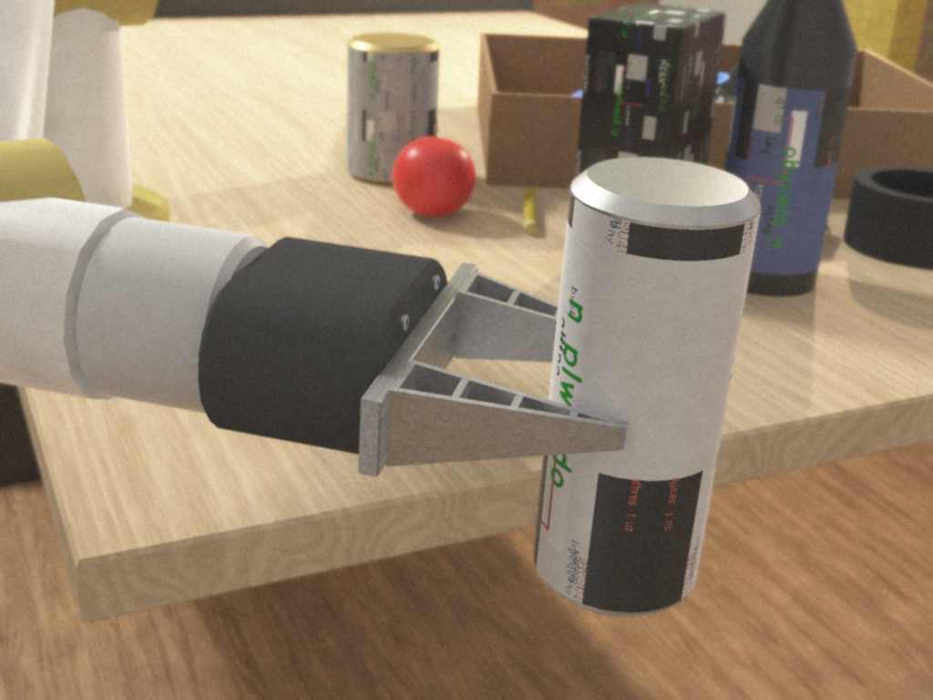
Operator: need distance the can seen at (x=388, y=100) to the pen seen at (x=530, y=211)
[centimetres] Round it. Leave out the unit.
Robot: 15
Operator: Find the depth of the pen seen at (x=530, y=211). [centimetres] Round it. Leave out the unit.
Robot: 88
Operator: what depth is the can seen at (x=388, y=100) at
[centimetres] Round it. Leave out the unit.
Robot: 93
